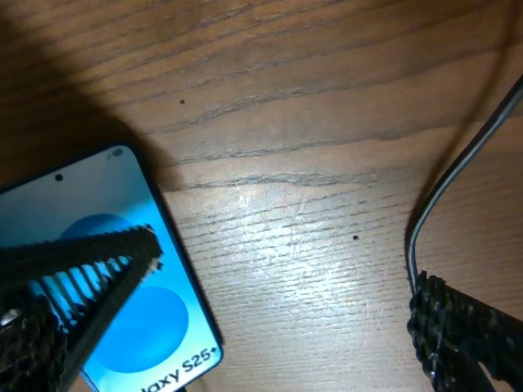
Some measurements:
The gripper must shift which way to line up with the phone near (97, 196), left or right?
Left
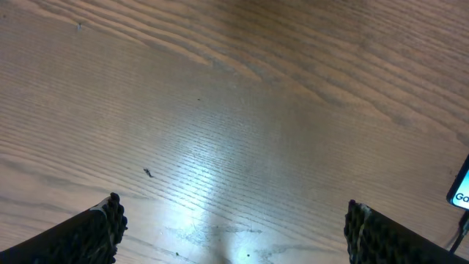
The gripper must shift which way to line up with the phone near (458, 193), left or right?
Right
